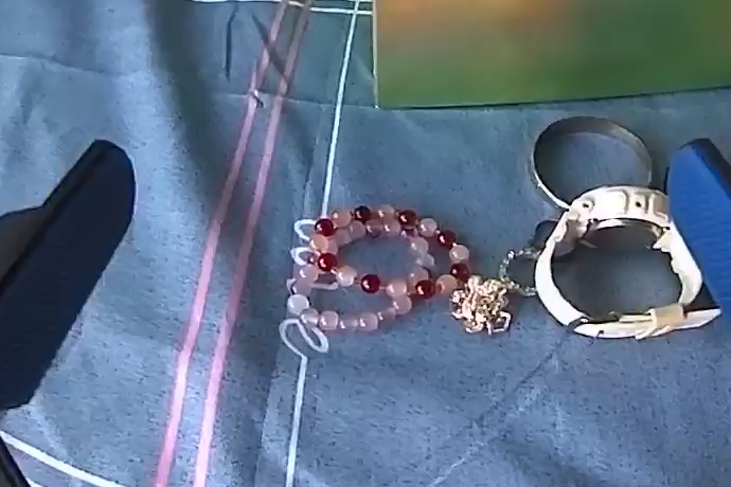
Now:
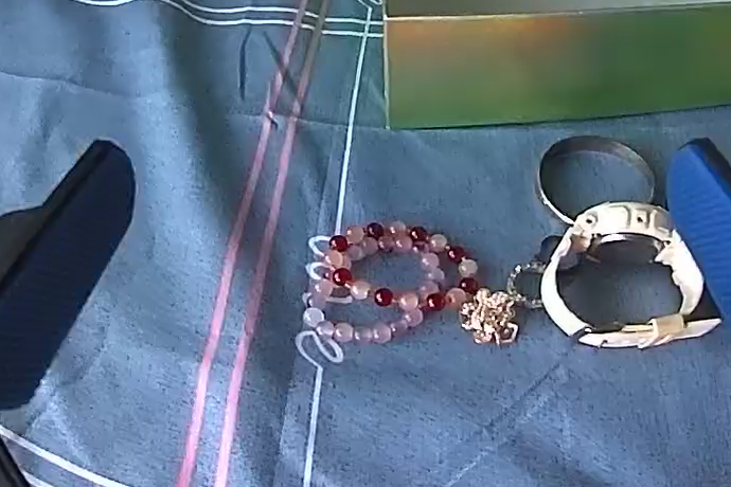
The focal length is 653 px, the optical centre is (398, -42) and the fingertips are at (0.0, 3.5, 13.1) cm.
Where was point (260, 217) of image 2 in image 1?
[243, 200]
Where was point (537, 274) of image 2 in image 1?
[531, 260]
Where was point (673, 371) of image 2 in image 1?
[670, 362]
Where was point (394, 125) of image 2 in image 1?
[383, 104]
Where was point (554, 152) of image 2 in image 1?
[549, 134]
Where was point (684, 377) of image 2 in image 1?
[682, 369]
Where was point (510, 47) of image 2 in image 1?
[502, 24]
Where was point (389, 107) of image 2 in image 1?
[378, 85]
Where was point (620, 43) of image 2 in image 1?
[616, 22]
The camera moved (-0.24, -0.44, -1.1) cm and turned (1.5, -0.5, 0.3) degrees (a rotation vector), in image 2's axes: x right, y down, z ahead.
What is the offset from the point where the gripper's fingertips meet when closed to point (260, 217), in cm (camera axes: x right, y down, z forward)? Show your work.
In image 1: (243, 200)
Lens distortion: noticeable, but triangulation still works here
With the camera's turn undone = (243, 200) rotated by (-1.5, 0.5, -0.3) degrees = (249, 220)
Disparity in x = 249 - 260 = -11 px
Pixels from centre = 249 - 398 = -149 px
Depth = (focal length * move right - pixels from centre * move ahead) / disparity = (653 * (-0.24) - (-149) * (-1.1)) / (-11) = (-156.72 - 163.9) / (-11) = -320.62 / (-11) = 29.1 cm
Right of the camera: about -6.6 cm
Down from the camera: about 12.5 cm
From the fingertips = (right, down, depth) - fingertips = (-6.6, 12.5, 29.1) - (0.0, 3.5, 13.1) = (-6.6, 9.0, 16.0) cm
Is that point where the fingertips would close? no
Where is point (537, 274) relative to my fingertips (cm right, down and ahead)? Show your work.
In image 1: (531, 260)
Lens distortion: too large to triangulate
Depth by eye: about 25.6 cm
Right of the camera: about 6.1 cm
Down from the camera: about 13.8 cm
From the fingertips = (right, down, depth) - fingertips = (6.1, 13.8, 25.6) - (0.0, 3.5, 13.1) = (6.1, 10.3, 12.5) cm
Is that point where the fingertips would close? no
